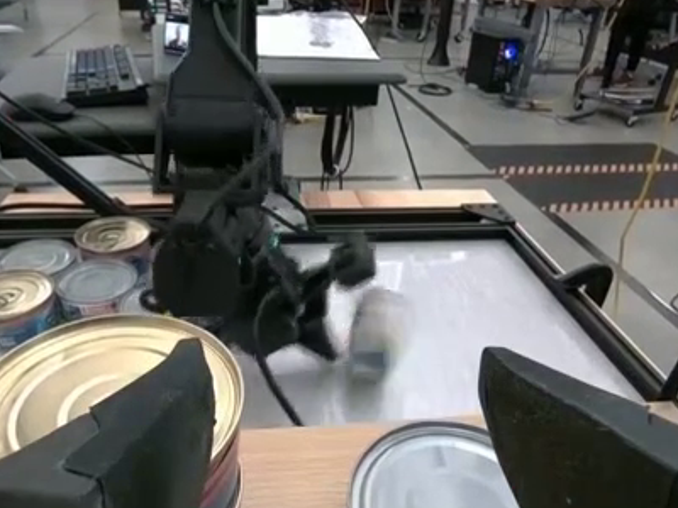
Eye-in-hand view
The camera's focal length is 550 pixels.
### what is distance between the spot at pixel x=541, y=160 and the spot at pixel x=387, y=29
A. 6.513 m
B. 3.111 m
B

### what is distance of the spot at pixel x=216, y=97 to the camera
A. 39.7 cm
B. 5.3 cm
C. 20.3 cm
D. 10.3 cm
A

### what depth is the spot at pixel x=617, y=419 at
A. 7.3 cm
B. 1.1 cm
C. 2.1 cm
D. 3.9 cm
A

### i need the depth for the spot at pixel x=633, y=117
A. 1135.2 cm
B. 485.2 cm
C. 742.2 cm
B

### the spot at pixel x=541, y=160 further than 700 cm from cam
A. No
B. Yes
A

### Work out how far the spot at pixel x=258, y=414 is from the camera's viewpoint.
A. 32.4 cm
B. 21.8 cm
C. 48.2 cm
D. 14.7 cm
C

